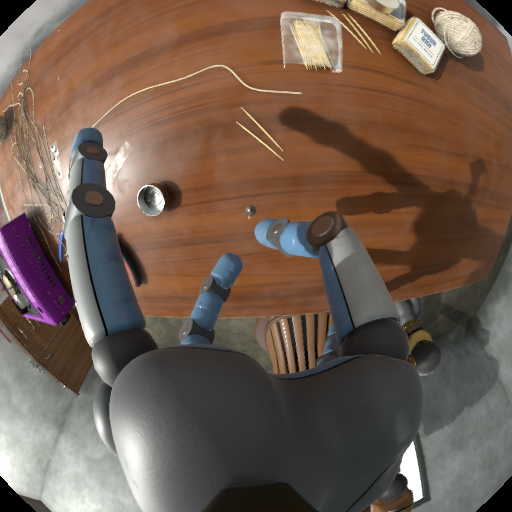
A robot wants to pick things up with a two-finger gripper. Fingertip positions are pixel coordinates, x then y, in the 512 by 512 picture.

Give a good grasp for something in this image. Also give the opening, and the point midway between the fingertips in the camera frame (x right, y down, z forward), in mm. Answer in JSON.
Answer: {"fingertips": [[138, 209], [153, 199]], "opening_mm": 28, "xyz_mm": [-138, -65, 224]}

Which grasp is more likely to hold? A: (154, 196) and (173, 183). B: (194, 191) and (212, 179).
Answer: A

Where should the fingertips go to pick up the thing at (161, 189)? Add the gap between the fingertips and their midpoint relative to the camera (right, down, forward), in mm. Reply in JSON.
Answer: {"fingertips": [[156, 197], [173, 186]], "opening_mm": 28, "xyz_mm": [-108, -76, 216]}

